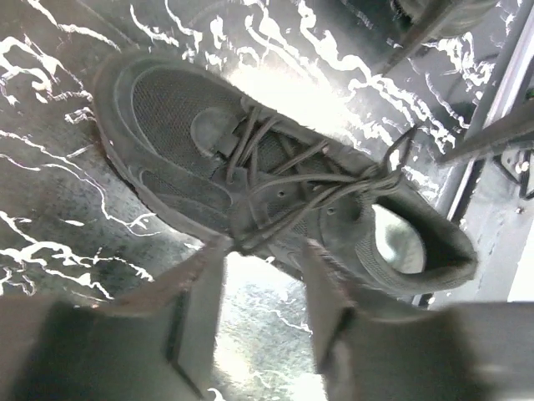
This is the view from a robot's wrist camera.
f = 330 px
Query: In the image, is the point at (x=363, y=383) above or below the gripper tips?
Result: The point at (x=363, y=383) appears below the gripper tips in the image.
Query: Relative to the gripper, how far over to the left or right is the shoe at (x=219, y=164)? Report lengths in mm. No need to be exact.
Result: 26 mm left.
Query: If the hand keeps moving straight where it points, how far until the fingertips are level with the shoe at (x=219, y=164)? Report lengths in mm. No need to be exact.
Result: Something like 57 mm.
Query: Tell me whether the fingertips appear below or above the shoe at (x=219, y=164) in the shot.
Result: In the shot, the fingertips are below the shoe at (x=219, y=164).
